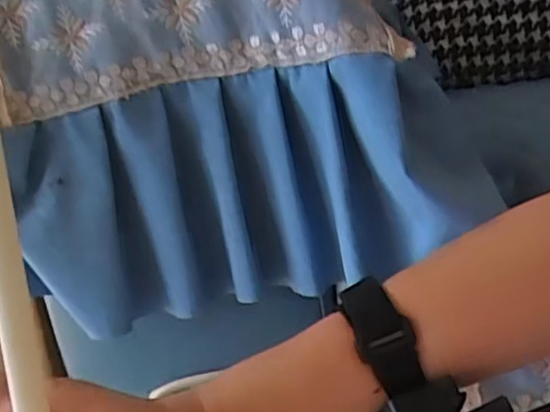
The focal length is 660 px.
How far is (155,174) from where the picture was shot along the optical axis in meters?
0.47

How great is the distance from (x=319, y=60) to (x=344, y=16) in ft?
0.10

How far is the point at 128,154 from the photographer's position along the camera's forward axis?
1.547ft

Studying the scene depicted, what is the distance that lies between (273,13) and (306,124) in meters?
0.07

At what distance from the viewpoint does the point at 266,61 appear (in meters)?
0.43

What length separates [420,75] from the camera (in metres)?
0.38

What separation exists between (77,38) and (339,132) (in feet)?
0.64

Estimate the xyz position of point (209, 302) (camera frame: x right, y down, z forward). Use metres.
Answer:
(-0.046, 0.067, 0.474)

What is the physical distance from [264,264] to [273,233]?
0.02m

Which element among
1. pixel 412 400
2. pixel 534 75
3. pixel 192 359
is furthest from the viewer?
pixel 534 75

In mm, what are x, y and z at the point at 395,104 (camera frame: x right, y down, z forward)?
(70, -59, 374)

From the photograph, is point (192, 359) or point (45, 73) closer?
point (45, 73)

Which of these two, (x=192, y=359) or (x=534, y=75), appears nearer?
(x=192, y=359)

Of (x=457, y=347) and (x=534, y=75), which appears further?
(x=534, y=75)

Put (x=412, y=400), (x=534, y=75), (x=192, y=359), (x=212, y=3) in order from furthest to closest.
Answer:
(x=534, y=75), (x=192, y=359), (x=212, y=3), (x=412, y=400)

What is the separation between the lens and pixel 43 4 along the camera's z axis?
452 millimetres

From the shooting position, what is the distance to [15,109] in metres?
0.46

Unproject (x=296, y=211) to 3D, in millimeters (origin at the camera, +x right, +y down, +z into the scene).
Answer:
(15, 3, 451)

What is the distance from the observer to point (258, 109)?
44.3 cm

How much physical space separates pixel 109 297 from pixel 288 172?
0.494 feet

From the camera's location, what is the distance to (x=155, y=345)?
504 millimetres

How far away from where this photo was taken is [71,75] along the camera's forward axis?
0.46 m

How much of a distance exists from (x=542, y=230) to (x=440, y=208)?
0.07 metres
